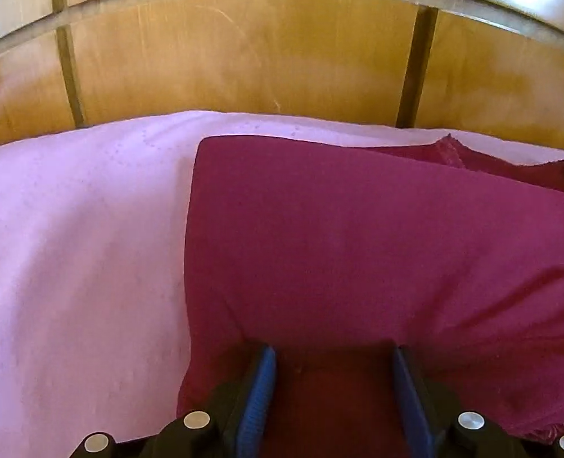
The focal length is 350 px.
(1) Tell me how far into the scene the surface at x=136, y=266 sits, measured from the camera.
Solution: About 17.1 centimeters.
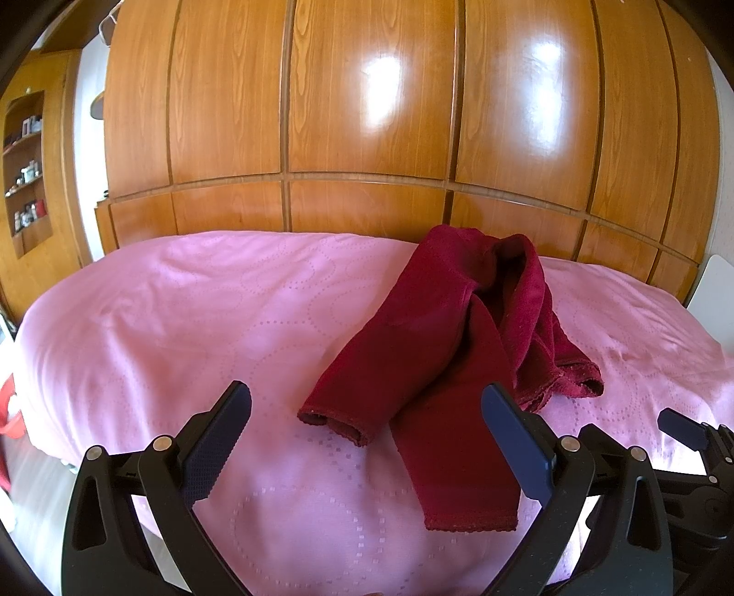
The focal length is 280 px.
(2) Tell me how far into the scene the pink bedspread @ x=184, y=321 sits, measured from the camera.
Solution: About 34.6 centimeters.
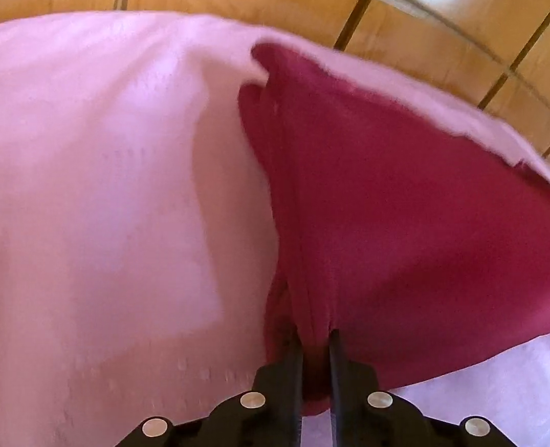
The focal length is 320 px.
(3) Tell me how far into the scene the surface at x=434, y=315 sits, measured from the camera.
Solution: About 14.3 centimeters.
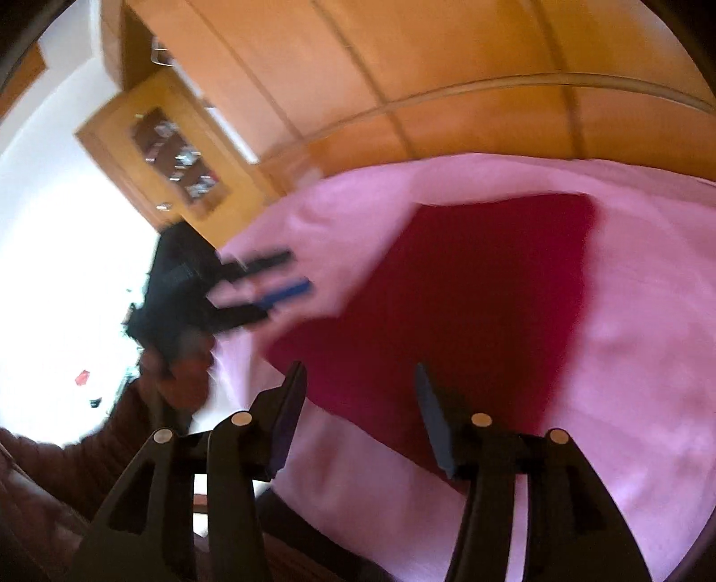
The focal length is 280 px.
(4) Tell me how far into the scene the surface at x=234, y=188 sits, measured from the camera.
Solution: About 200.9 centimeters.
